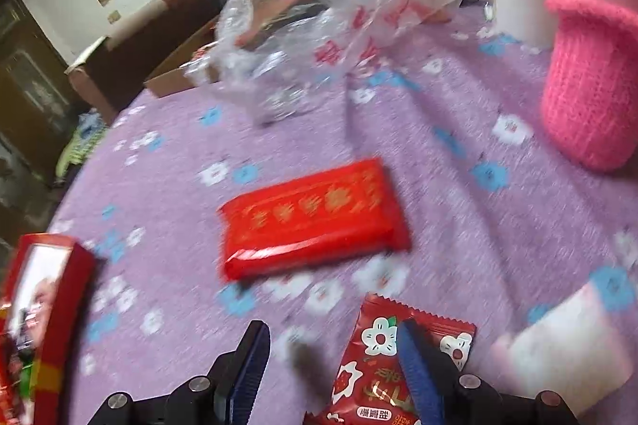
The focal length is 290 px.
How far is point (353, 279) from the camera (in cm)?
14.4
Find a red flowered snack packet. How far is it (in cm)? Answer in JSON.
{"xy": [389, 375], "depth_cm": 10.6}
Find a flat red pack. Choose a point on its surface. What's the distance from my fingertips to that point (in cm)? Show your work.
Where the fingertips would meet: pixel (332, 330), depth ≈ 12.9 cm
Flat red pack: pixel (313, 219), depth ≈ 14.8 cm
Forward = object depth - fingertip depth = 14.8 - 12.9 = 1.9 cm
Right of the fingertips ≈ -0.9 cm
Down from the fingertips ≈ -5.2 cm
Straight-line distance = √(forward² + right² + down²) = √(1.9² + (-0.9)² + (-5.2)²) = 5.6 cm
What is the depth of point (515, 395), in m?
0.090
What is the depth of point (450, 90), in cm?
18.0
